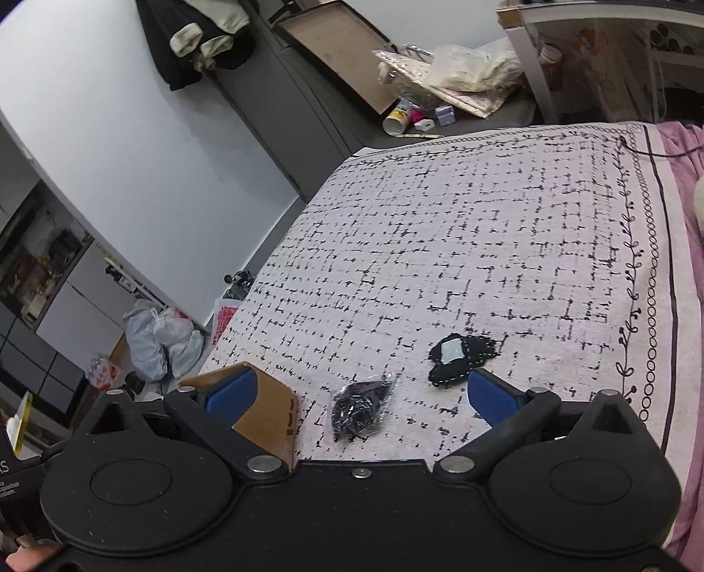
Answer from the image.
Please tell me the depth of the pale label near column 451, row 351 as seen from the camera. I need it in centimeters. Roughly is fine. Maybe 30cm.
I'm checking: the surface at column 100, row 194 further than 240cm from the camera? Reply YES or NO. NO.
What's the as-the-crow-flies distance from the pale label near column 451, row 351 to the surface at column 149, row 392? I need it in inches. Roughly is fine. Somewhere around 70in.
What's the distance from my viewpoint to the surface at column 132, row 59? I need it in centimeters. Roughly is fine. The camera is 93cm from the surface at column 132, row 59.
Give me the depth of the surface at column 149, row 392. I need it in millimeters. 1468mm from the camera.
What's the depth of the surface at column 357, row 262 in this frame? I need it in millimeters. Estimated at 500mm.
